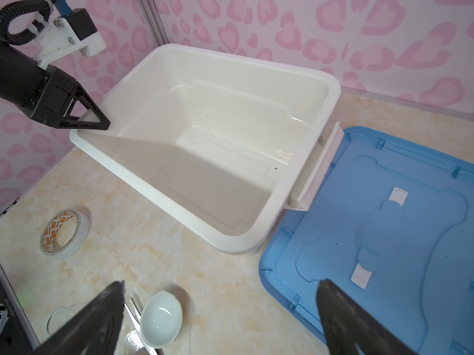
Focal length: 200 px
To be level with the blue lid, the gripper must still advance 14.3 centimeters.
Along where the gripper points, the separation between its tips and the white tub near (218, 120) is 36.3 centimeters.
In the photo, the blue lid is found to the right of the gripper.
